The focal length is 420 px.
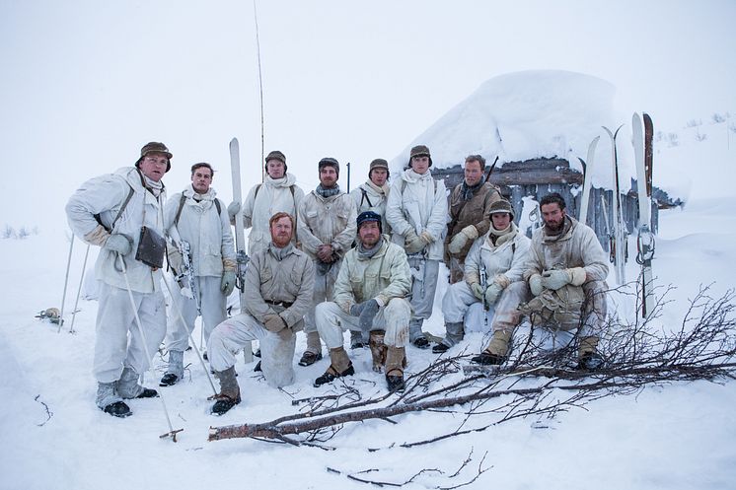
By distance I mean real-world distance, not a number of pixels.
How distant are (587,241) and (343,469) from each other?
2950mm

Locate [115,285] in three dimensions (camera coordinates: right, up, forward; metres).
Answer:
(-2.09, -0.34, 3.50)

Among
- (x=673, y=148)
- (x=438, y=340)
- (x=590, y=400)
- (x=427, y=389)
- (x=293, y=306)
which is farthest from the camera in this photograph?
(x=673, y=148)

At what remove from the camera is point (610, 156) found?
727cm

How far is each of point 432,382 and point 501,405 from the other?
67cm

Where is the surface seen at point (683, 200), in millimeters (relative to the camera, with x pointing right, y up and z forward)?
(7503, 1057, 10047)

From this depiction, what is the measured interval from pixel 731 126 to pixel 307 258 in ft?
104

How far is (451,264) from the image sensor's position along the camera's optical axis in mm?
5484

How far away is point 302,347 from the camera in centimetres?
548

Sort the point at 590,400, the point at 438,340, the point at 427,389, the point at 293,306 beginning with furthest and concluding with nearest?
the point at 438,340 > the point at 293,306 > the point at 427,389 > the point at 590,400

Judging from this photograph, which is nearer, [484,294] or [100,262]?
[100,262]

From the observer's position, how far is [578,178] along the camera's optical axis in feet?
23.7

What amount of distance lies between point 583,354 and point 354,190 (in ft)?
10.4

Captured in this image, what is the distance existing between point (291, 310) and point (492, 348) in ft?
6.12

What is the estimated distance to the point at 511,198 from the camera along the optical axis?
7.73 metres

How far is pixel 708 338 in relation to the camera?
3.20m

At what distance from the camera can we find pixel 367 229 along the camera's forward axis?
429 centimetres

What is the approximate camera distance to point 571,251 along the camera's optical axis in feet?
13.1

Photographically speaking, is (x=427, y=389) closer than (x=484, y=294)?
Yes

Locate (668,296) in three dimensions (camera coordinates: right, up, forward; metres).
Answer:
(4.14, -0.71, 5.82)

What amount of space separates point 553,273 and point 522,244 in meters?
0.76

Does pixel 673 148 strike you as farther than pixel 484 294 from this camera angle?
Yes

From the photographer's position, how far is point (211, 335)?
3734mm
